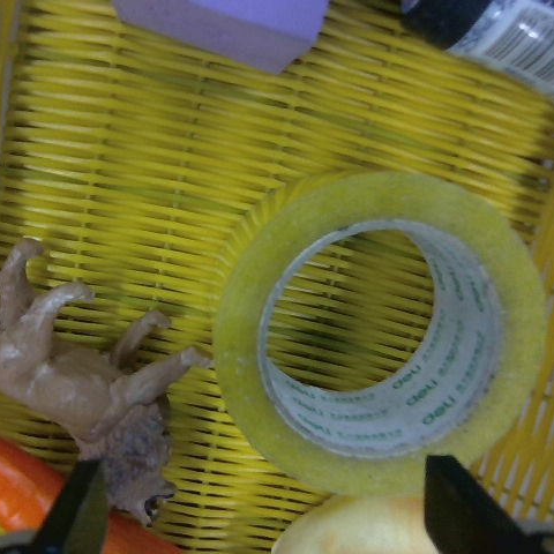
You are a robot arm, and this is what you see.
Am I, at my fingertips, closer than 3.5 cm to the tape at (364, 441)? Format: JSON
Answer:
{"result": false}
